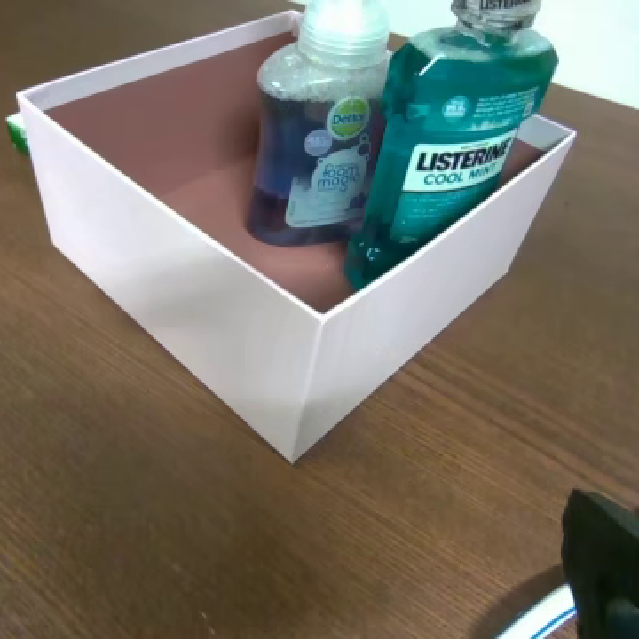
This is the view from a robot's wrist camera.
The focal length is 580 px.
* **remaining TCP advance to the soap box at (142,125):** 27.3 cm
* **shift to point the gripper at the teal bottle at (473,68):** right 8.5 cm and up 6.7 cm
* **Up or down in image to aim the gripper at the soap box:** up
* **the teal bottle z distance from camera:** 22.9 cm
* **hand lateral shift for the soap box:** left 6.8 cm
